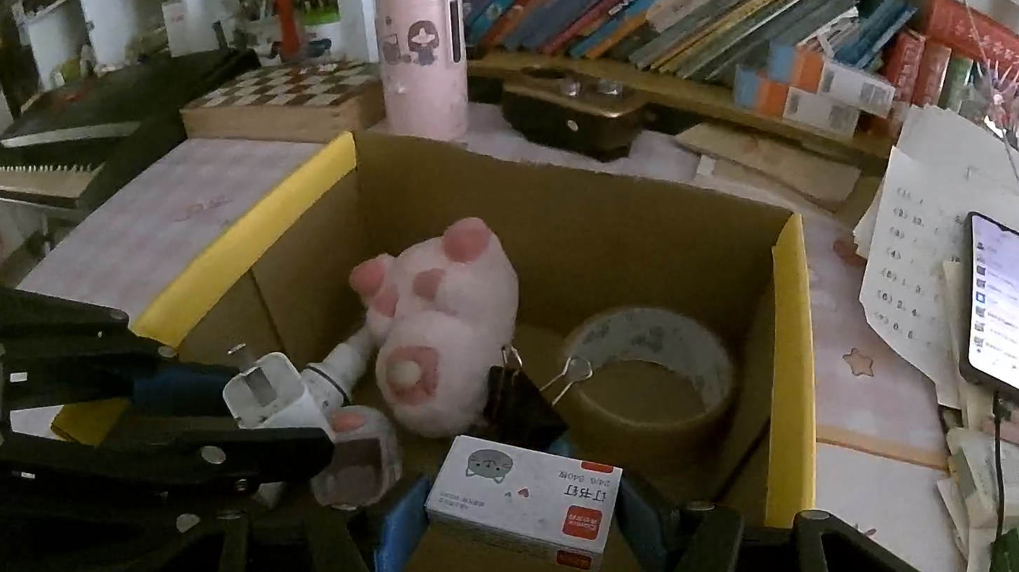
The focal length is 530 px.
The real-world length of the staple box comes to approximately 1.9 in.
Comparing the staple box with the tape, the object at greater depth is the tape.
